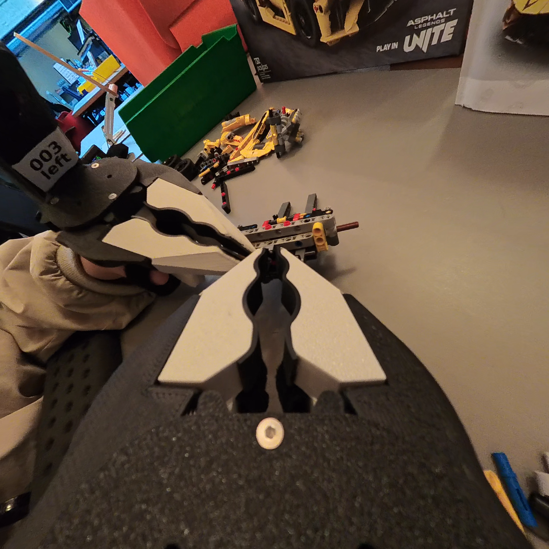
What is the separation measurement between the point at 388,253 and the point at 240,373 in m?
0.162

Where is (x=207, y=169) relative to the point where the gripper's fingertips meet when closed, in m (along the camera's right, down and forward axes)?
(-0.109, -0.158, 0.227)

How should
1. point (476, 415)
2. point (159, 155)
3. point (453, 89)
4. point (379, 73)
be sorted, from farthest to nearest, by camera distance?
point (159, 155), point (379, 73), point (453, 89), point (476, 415)

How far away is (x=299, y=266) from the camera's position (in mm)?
113

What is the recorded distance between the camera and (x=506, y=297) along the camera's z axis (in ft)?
0.456

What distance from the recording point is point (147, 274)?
171 mm

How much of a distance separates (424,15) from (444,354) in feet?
1.181

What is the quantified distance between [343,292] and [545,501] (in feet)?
0.437

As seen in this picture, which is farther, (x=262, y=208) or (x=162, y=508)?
(x=262, y=208)

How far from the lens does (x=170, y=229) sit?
0.193 meters

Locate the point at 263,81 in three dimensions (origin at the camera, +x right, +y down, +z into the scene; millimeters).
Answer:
(-24, -413, 493)

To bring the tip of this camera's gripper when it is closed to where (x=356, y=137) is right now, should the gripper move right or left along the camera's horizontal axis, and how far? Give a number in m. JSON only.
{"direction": "right", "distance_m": 0.099}

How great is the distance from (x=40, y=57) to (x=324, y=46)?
6.809 m

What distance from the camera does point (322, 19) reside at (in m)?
0.327

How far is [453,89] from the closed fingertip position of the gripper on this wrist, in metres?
0.279

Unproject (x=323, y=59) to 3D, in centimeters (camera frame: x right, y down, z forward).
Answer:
(7.9, -34.6, 37.1)

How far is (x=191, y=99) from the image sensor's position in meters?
0.451

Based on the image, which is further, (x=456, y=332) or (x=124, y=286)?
(x=124, y=286)

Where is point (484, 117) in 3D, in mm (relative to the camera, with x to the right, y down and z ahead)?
(191, -142, 209)

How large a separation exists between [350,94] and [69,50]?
6659mm

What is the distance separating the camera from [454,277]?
156 mm

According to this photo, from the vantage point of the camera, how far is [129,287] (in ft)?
0.830

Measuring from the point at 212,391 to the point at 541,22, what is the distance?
0.978 ft

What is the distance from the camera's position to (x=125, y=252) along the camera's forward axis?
14.9 centimetres

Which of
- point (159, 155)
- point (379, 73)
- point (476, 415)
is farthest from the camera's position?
point (159, 155)

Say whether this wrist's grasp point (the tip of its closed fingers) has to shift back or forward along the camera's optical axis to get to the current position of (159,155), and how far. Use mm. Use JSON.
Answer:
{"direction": "forward", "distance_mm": 331}

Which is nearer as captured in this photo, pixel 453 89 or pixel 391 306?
pixel 391 306
